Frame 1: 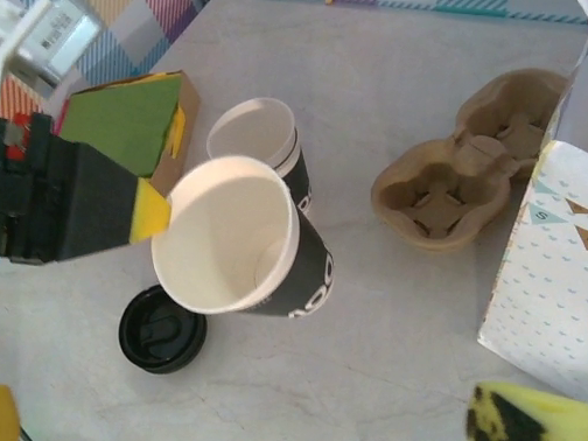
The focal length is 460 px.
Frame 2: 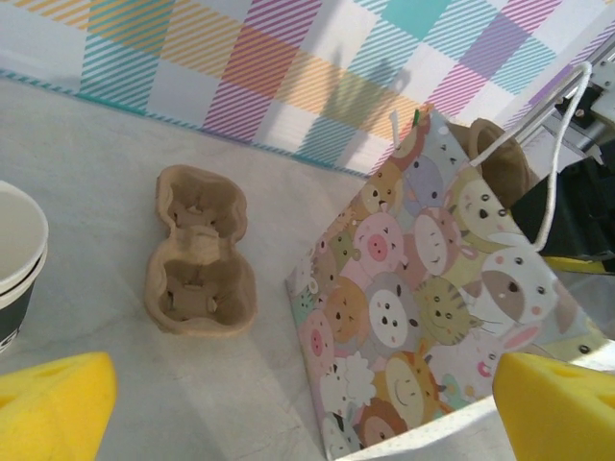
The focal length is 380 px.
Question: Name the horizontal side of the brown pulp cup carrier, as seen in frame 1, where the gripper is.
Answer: Left.

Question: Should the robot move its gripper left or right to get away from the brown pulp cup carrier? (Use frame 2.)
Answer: Right.

